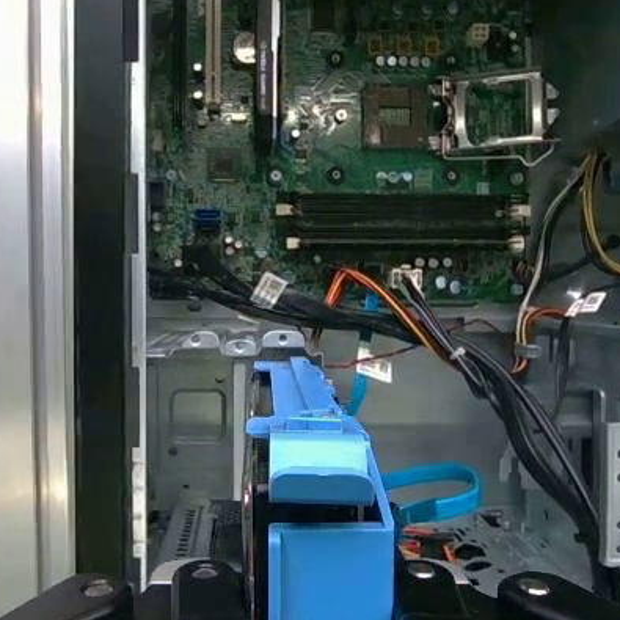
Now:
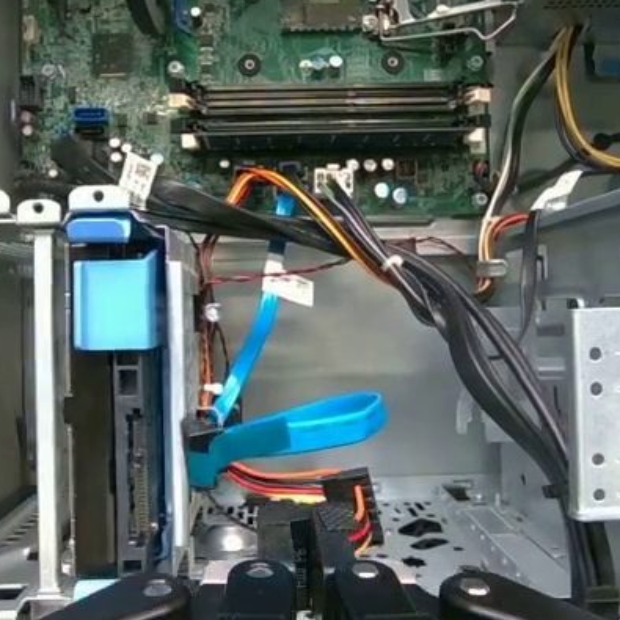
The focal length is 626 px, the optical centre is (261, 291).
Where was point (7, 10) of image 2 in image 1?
hidden
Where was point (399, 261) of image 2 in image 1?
[462, 351]
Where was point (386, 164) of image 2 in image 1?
[446, 262]
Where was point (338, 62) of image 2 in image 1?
[408, 176]
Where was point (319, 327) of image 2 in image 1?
[383, 385]
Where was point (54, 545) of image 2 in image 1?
hidden
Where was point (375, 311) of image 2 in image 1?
[428, 373]
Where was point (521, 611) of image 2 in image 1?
on the gripper
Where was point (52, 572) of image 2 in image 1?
hidden
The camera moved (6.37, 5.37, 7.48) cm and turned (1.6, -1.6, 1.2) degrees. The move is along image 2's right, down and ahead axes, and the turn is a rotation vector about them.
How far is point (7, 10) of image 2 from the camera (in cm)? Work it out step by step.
In image 1: hidden, so can't triangulate
Depth by eye ≈ 30.9 cm
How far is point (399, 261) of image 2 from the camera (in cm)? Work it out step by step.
In image 1: (462, 351)
Lens distortion: small
Without the rotation = (462, 351) rotated by (-1.6, 1.6, -1.2) degrees = (484, 365)
Disparity in y = 365 − 261 = 104 px
Pixels from centre = 365 − 291 = 74 px
Depth = (focal length × move down − pixels from centre × move ahead) ÷ disparity = (626 × 5.37 − 74 × 7.48) ÷ 104 = (3361.62 − 553.52) ÷ 104 = 2808.1 ÷ 104 = 27.0 cm
